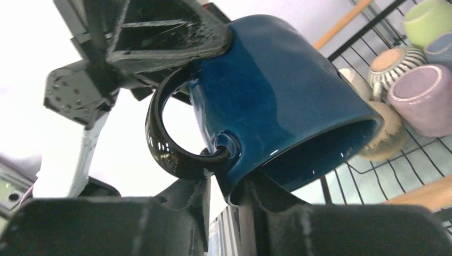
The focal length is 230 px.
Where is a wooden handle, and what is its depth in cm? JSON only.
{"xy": [328, 34], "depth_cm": 51.5}
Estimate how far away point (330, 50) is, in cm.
66.4
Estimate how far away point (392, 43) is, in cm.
55.2
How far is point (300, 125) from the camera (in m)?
0.10
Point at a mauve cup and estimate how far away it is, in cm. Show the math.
Location: (421, 90)
Edge pixels: (420, 66), (420, 134)
Span in pixels = 134 - 66 = 68 px
Physical span ~ 11.0 cm
Depth = focal length * physical span / span in pixels = 230 * 11.0 / 68 = 37.2 cm
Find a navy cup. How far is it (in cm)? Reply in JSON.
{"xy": [288, 122], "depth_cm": 9.7}
